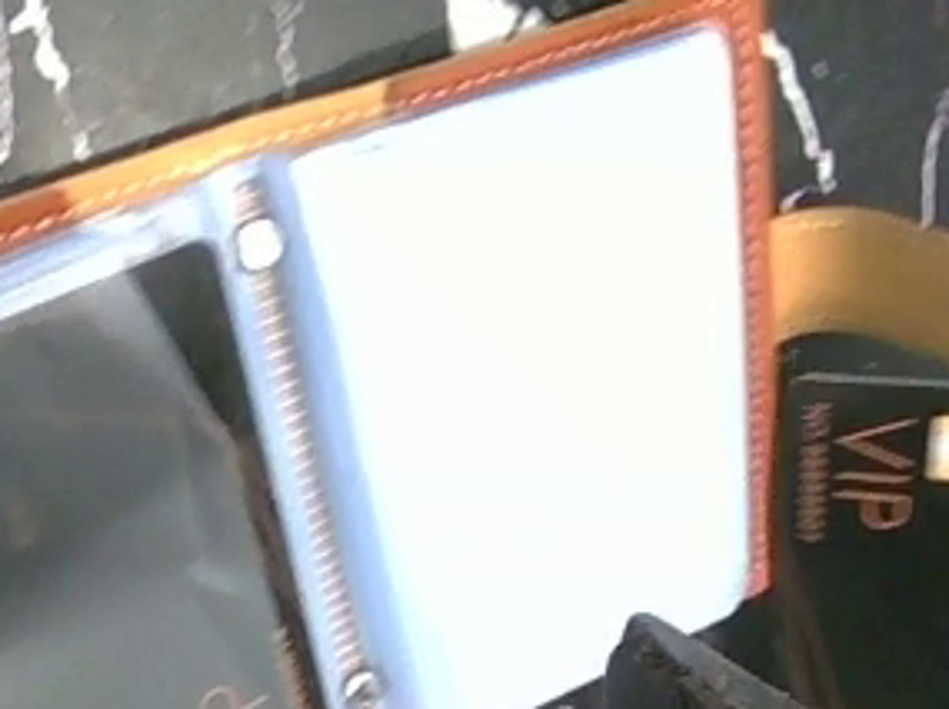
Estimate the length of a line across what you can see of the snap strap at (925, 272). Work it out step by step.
Real span ≈ 2.0 cm
Opposite edges: (909, 354), (935, 227)
Apparent span = √((935 − 909)² + (354 − 227)²) = 130 px
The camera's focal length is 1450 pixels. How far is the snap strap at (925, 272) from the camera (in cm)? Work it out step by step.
Distance = focal length × real span ÷ apparent span = 1450 × 2.0 ÷ 130 = 22.3 cm
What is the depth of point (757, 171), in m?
0.20
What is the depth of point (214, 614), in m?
0.19
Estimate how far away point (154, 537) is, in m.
0.18
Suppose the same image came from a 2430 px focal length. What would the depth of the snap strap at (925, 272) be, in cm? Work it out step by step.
Distance = focal length × real span ÷ apparent span = 2430 × 2.0 ÷ 130 = 37.4 cm
